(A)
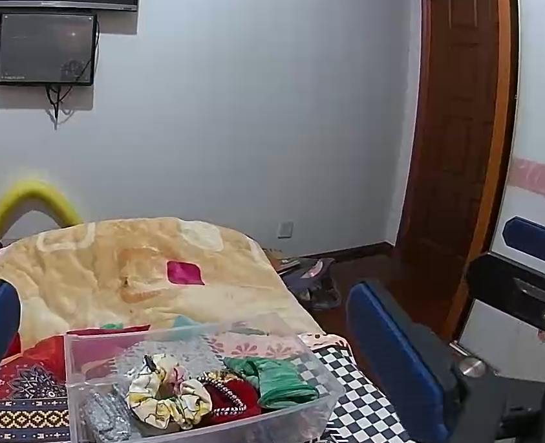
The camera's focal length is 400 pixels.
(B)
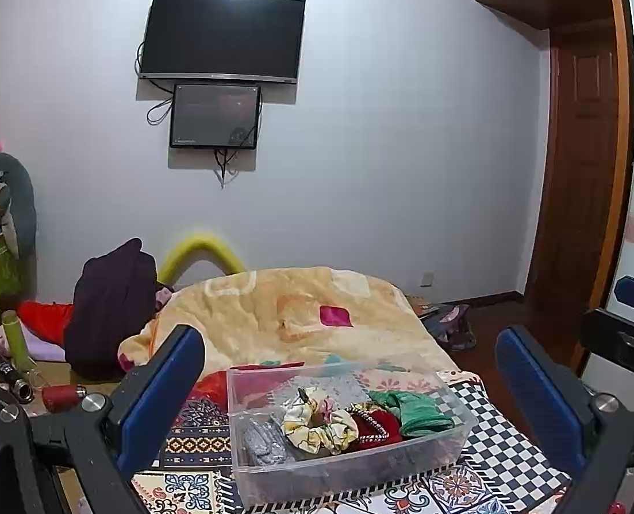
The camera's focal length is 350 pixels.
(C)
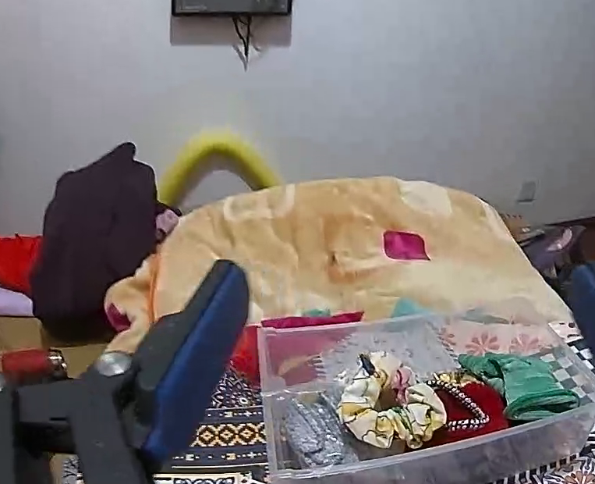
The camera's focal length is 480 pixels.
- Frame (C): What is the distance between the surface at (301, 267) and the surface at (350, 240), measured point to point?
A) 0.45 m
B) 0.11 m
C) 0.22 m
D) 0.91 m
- B) 0.11 m
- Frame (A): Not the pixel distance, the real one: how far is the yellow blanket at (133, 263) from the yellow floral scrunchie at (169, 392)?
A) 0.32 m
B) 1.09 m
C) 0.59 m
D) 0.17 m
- C) 0.59 m
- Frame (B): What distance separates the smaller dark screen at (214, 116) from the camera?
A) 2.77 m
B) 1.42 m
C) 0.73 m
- B) 1.42 m
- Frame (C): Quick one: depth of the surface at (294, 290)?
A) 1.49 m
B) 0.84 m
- B) 0.84 m
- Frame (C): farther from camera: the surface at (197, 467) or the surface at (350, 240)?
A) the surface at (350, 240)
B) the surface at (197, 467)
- A) the surface at (350, 240)
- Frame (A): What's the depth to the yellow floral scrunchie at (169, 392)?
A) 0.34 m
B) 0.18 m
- A) 0.34 m
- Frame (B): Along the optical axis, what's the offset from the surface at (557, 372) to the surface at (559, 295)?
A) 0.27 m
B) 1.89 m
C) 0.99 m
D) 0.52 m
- B) 1.89 m
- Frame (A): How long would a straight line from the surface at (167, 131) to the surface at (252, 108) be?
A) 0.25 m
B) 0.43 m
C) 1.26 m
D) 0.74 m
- B) 0.43 m
